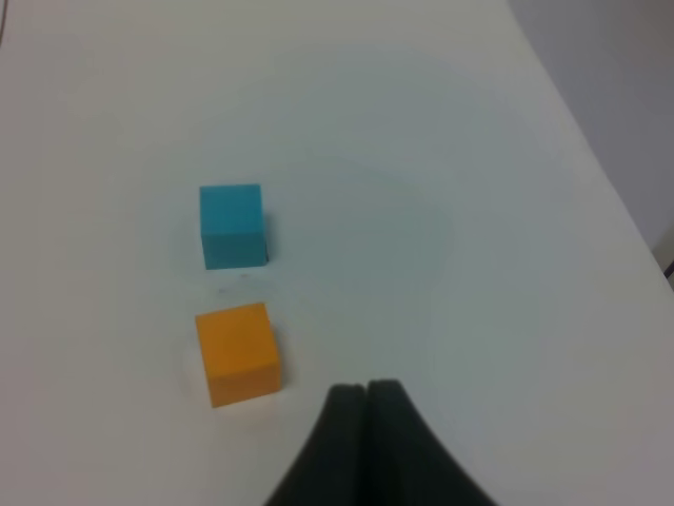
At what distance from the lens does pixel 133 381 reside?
384mm

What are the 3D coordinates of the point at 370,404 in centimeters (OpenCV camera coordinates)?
(0.5, 2.4, 10.5)

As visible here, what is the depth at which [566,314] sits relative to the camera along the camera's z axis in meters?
0.44

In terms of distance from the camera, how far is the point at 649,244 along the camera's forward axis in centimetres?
53.0

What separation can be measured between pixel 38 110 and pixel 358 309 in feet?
1.01

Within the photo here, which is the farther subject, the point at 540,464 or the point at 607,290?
the point at 607,290

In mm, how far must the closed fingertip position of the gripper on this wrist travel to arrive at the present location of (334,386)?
275

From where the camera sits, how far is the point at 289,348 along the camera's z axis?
1.333ft

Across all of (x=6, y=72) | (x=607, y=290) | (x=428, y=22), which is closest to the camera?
(x=607, y=290)

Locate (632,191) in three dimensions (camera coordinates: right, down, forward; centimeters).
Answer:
(24.5, -5.3, 54.2)

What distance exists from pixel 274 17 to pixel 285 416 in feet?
1.35

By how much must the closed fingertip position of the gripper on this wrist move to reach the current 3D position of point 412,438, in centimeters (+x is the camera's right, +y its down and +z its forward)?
(0.8, -0.3, -2.6)

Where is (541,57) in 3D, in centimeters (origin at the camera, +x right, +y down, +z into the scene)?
(20.0, -19.4, 63.9)

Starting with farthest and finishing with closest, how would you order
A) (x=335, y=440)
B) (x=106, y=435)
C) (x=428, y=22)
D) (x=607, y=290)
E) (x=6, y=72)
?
(x=428, y=22)
(x=6, y=72)
(x=607, y=290)
(x=106, y=435)
(x=335, y=440)

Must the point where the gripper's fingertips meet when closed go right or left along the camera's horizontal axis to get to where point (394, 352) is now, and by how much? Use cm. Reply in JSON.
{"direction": "right", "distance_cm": 3.3}

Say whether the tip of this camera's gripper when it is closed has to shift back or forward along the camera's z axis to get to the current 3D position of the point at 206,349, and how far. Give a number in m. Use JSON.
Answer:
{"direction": "forward", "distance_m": 0.233}

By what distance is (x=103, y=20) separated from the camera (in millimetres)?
599

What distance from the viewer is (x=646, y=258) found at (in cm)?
48.0

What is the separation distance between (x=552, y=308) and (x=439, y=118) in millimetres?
202

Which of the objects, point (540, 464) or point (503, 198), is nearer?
point (540, 464)

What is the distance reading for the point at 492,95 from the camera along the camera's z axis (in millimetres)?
584

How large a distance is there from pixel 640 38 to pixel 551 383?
0.934 feet

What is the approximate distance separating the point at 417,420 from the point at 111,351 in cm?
33.5

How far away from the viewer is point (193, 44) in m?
0.59

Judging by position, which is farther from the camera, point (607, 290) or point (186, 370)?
point (607, 290)

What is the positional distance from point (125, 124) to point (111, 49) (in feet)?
0.34

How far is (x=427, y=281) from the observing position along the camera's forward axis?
0.45 metres
